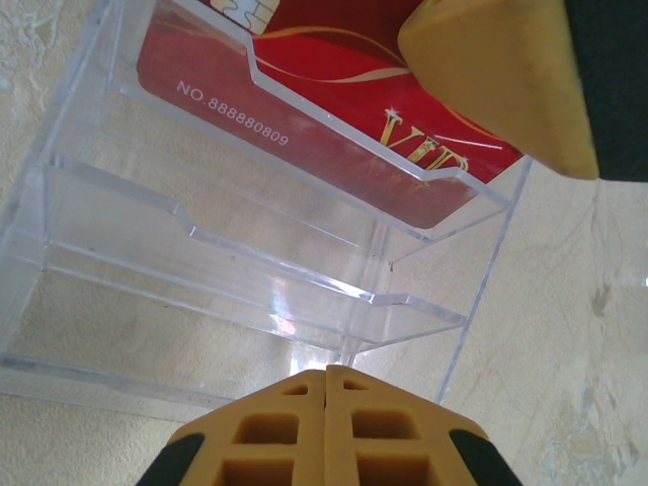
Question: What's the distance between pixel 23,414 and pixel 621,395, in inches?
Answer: 11.7

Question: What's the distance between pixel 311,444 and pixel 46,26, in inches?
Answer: 4.9

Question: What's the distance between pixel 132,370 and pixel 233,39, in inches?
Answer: 3.6

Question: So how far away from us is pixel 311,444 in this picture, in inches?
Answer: 2.4

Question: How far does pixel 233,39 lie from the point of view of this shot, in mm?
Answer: 76

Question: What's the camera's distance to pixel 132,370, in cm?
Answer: 11.2

